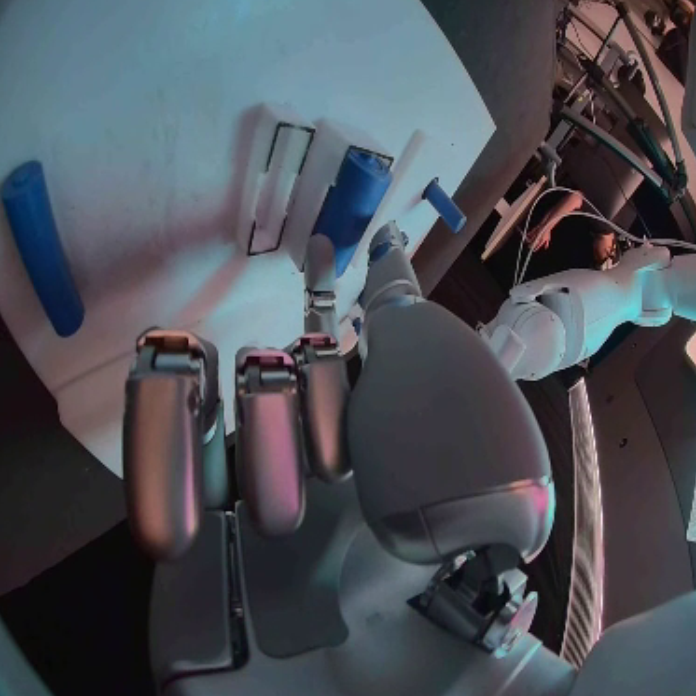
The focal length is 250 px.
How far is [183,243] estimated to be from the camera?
95mm

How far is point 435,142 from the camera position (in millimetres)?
167

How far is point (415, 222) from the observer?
0.252 metres

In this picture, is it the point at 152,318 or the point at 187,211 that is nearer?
the point at 187,211

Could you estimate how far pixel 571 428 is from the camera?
206.1cm

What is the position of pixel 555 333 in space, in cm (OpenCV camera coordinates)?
(27.1, -1.0, 26.1)

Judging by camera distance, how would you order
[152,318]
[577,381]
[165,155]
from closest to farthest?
1. [165,155]
2. [152,318]
3. [577,381]

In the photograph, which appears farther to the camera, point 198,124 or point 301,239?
point 301,239

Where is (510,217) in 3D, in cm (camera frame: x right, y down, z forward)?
(94.5, -59.8, 118.8)

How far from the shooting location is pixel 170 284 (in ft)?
0.341

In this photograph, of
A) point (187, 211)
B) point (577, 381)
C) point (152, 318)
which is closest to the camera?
point (187, 211)

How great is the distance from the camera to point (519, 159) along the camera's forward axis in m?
0.398

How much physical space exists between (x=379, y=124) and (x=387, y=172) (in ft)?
0.102

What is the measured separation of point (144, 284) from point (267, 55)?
9.3cm

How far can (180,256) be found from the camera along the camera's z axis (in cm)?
9.8

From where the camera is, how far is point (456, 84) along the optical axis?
0.421 ft

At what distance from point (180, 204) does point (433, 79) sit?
153 millimetres

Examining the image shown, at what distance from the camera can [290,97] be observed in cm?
7.9

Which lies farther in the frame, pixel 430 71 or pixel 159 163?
pixel 430 71

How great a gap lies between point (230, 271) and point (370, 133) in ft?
0.333

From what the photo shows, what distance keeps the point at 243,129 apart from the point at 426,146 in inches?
5.67

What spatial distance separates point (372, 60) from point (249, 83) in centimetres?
6.0

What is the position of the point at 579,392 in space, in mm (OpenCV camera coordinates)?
(2765, 502, 2225)
